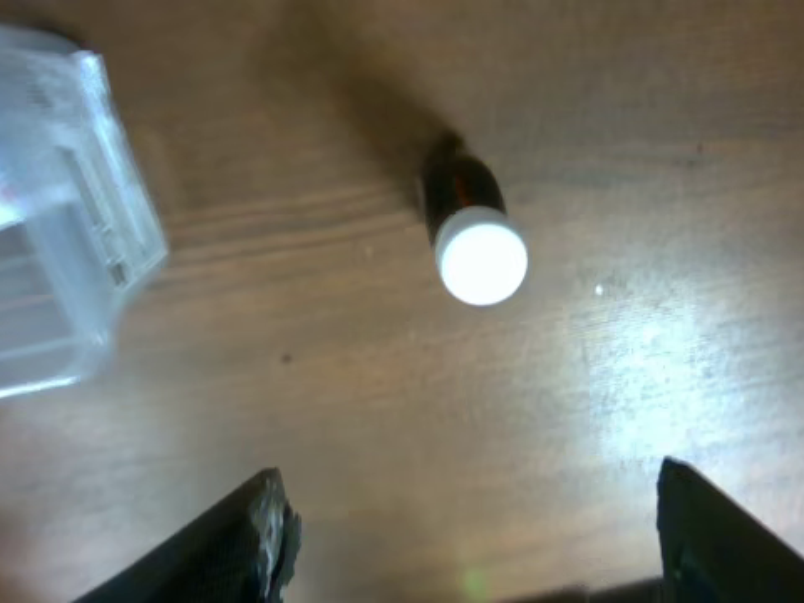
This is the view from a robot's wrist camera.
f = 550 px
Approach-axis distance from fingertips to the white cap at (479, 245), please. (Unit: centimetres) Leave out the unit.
10.0
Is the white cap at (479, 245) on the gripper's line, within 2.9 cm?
Yes.
